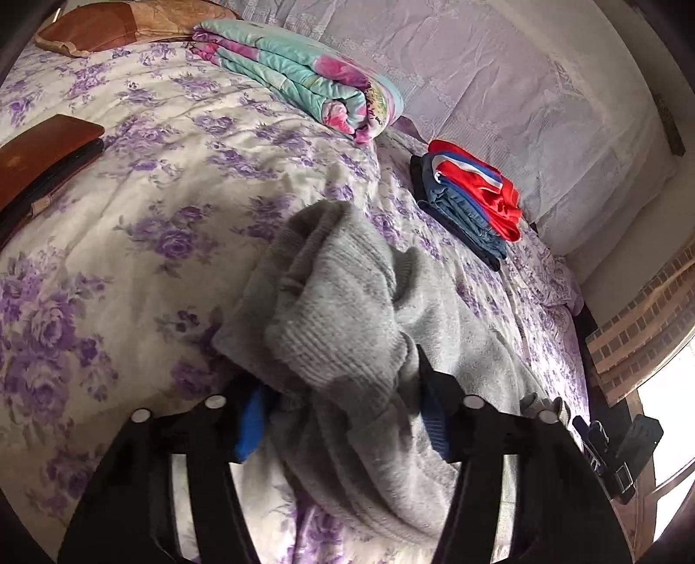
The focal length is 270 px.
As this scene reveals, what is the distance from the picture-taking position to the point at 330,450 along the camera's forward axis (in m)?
0.081

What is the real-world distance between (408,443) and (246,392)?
5.8cm

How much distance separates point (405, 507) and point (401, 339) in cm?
6.9

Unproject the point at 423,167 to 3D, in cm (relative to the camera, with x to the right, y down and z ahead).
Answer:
(15.4, -23.0, 47.5)

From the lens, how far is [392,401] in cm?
8.3

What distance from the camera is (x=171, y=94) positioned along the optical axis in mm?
183

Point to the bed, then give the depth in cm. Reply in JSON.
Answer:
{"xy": [143, 204], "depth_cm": 11.1}

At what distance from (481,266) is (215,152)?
0.459 meters

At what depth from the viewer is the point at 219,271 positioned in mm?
116

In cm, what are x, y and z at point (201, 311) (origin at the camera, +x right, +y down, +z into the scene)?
(-5.9, 1.1, 9.9)

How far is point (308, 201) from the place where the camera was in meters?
0.194

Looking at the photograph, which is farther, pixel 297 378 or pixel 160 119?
pixel 160 119

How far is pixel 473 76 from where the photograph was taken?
533mm

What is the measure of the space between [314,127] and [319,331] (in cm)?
34.8

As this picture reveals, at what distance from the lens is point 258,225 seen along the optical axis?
14.9cm

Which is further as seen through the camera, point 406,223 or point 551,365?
point 551,365

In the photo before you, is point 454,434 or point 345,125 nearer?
point 454,434

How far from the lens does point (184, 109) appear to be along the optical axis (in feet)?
0.607
